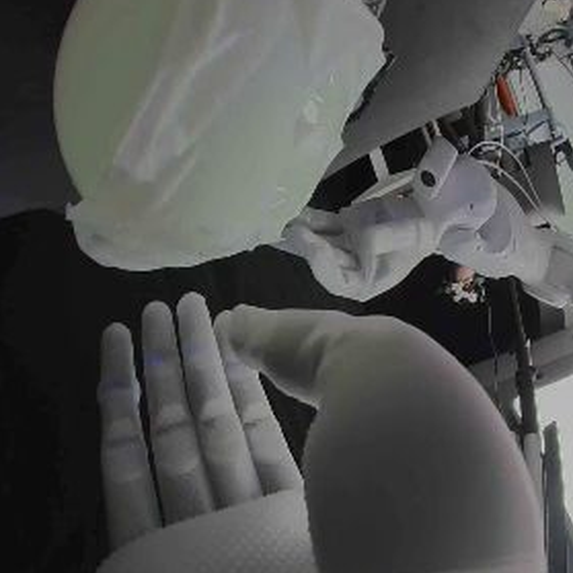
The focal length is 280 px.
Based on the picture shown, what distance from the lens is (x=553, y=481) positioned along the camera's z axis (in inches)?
12.73

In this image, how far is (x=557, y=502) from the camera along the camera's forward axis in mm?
293

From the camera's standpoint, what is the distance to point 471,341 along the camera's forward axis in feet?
7.77

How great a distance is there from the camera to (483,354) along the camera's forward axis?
230.9 centimetres

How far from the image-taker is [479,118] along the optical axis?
0.62m

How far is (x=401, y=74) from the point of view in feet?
1.28

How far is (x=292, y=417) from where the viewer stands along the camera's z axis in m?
1.07

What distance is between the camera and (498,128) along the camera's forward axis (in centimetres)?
101.4
